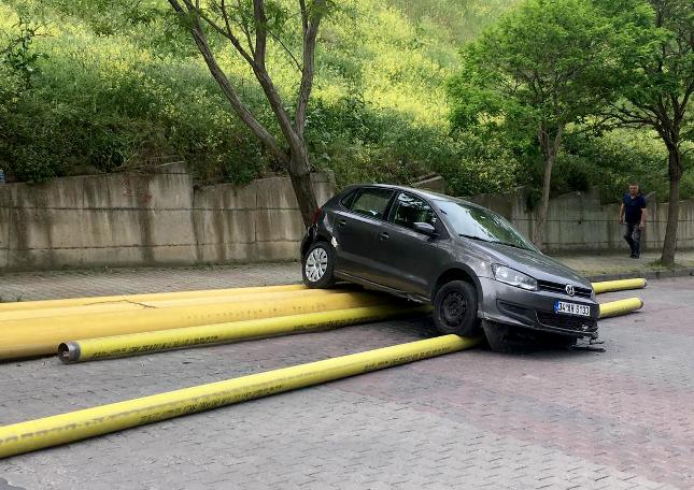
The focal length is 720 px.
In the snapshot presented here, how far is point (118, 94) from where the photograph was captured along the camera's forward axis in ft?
42.6

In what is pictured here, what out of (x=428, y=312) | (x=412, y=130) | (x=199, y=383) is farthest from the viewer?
(x=412, y=130)

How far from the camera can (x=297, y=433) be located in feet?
16.4

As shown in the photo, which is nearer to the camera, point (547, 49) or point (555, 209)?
point (547, 49)

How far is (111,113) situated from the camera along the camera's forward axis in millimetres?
12688

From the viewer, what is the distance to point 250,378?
5816mm

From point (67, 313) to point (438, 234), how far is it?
13.9 ft

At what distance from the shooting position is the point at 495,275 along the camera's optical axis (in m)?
7.87

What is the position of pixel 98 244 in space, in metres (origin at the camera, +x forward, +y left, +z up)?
(11.93, 4.13, 0.01)

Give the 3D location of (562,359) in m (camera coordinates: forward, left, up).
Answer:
(7.77, -2.33, -1.24)

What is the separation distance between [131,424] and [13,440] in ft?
2.67

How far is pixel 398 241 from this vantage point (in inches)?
351

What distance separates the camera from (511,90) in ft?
51.7

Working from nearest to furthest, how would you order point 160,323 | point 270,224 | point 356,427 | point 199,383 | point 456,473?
point 456,473
point 356,427
point 199,383
point 160,323
point 270,224

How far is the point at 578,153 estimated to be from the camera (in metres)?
22.7

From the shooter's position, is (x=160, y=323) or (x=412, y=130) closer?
(x=160, y=323)

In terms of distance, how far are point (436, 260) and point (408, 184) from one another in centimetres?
875

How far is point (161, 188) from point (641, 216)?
44.1 feet

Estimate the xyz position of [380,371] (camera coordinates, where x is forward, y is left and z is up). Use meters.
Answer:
(6.91, -0.32, -1.22)

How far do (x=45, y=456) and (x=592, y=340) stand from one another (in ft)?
21.3

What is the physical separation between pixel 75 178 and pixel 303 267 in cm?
431

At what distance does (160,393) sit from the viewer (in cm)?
561

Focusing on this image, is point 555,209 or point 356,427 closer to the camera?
point 356,427
